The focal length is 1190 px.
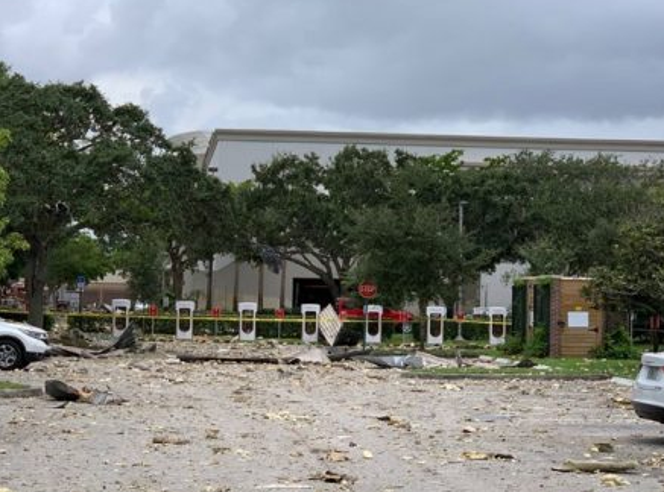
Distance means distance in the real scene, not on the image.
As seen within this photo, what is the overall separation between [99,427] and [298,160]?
175 feet

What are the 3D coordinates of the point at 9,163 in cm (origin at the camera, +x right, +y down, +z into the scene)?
(-1163, -299, 4255)

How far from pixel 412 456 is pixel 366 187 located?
5346 centimetres

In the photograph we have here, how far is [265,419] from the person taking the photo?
18.4 meters

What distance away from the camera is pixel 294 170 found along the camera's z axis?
68185mm

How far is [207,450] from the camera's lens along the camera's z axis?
46.5 feet

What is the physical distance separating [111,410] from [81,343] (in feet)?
69.8

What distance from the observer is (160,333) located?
190ft

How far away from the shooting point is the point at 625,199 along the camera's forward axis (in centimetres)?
6321

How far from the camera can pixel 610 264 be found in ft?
173

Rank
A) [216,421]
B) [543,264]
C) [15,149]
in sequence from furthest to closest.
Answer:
1. [543,264]
2. [15,149]
3. [216,421]

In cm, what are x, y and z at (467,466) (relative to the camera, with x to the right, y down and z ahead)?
(146, 239, 1306)

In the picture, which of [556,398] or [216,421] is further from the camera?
[556,398]

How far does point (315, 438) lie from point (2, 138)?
11073 mm

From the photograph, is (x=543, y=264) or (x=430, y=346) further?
(x=543, y=264)

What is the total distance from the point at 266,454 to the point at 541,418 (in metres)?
7.11

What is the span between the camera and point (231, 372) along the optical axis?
103ft

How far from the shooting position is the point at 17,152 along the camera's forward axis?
1695 inches

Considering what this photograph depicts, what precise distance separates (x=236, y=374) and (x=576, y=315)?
1294cm

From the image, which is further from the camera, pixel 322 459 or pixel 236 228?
pixel 236 228

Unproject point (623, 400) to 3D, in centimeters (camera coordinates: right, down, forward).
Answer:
(550, 291, 2298)

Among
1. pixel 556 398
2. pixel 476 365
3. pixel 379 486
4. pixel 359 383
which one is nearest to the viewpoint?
pixel 379 486

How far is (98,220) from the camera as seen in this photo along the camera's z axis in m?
44.9
